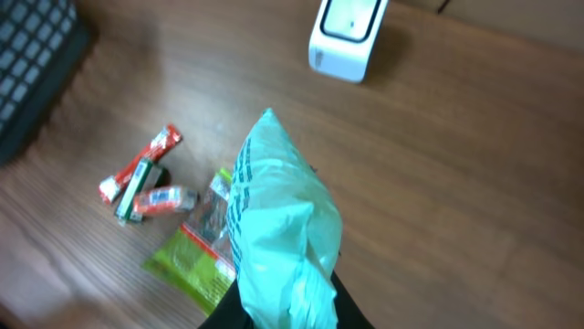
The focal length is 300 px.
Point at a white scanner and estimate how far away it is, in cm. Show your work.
Pixel: (349, 18)
Endpoints: (314, 23), (373, 43)
Size in the image = √((373 − 314)² + (43 − 23)²) = 62 px
Actual size ≈ 8.8 cm
Distance = focal length × actual size / size in the image = 300 × 8.8 / 62 = 42.6 cm
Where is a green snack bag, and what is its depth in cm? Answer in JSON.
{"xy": [192, 263], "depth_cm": 41.7}
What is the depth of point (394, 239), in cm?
38.9
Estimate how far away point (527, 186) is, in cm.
38.1
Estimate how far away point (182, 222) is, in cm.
43.9
